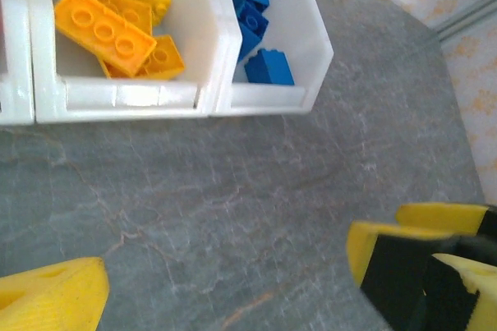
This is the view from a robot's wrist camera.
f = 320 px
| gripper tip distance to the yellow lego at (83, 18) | 216 mm |
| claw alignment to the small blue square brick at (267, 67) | right by 3 mm and up by 9 mm |
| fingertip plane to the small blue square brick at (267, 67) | 250 mm |
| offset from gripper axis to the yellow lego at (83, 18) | left by 124 mm and up by 59 mm |
